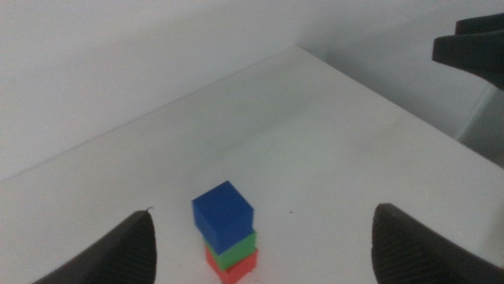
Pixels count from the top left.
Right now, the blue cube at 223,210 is 11.2 inches from the gripper tips.
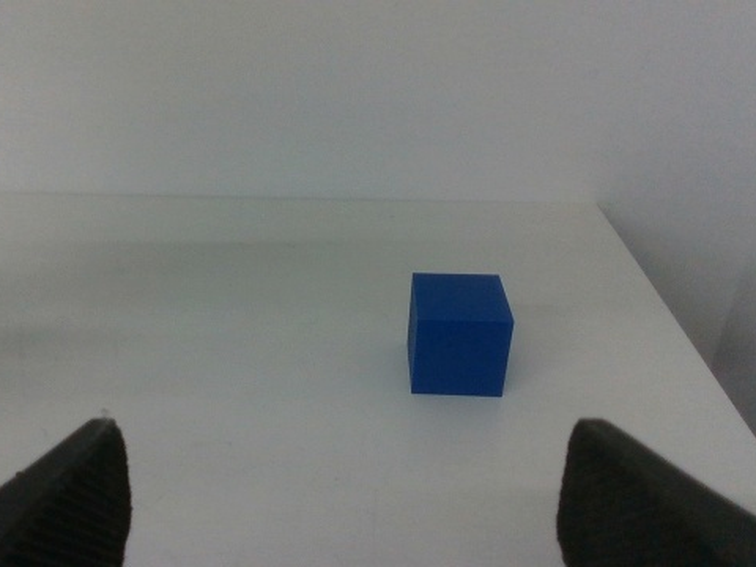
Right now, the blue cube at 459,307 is 10.4 inches from the gripper tips.
